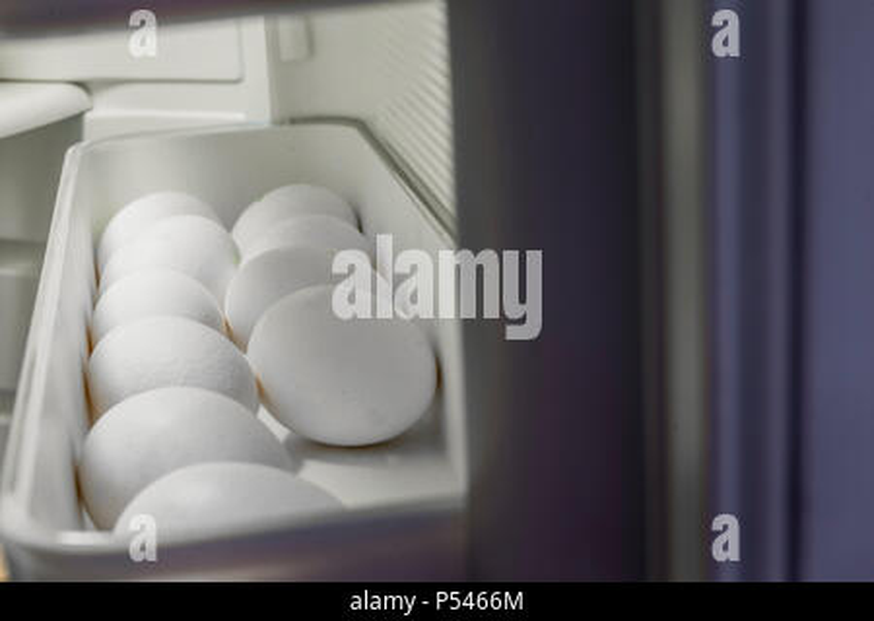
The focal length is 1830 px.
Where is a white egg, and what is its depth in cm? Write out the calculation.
Location: (224, 499)
Opposite edges: (125, 509), (338, 501)
Size in pixels = sqrt((338 - 125)^2 + (509 - 501)^2) = 213 px
True size: about 5.0 cm
Distance = focal length * true size / size in pixels = 1830 * 5.0 / 213 = 43.0 cm
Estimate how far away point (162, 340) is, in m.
0.547
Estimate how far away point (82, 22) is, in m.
0.345
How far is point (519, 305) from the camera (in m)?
0.371
